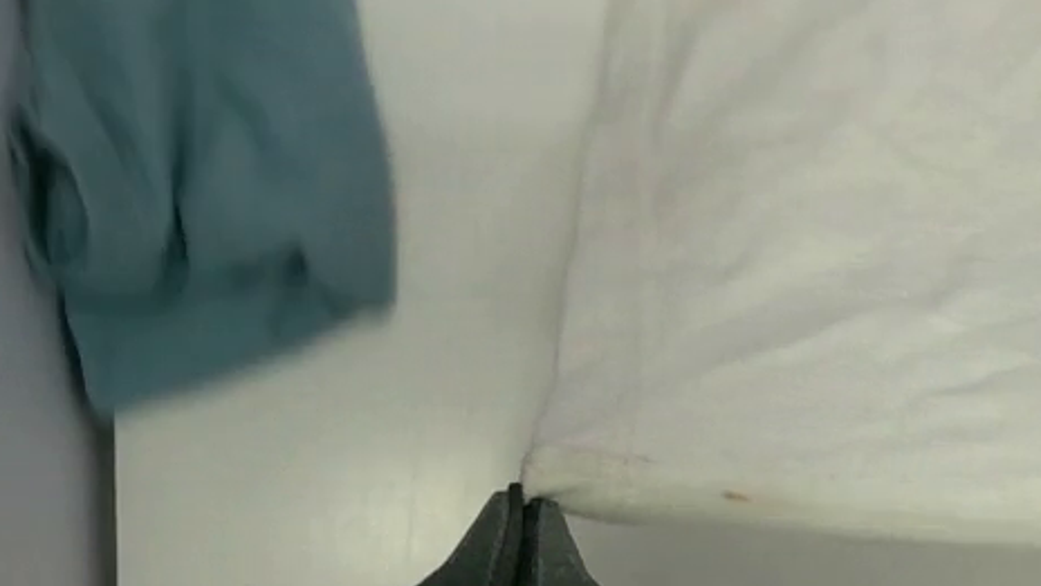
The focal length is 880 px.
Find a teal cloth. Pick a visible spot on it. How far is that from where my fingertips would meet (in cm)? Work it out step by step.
Where the fingertips would meet: at (529, 519), depth ≈ 14.9 cm
Teal cloth: at (200, 160), depth ≈ 37.3 cm
Forward = object depth - fingertip depth = 37.3 - 14.9 = 22.4 cm
Right of the fingertips ≈ -14.9 cm
Down from the fingertips ≈ -12.6 cm
Total distance = sqrt(forward^2 + right^2 + down^2) = sqrt(22.4^2 + (-14.9)^2 + (-12.6)^2) = 29.7 cm
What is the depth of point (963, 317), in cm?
39.5
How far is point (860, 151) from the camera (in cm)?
41.1
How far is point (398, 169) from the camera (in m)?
0.423
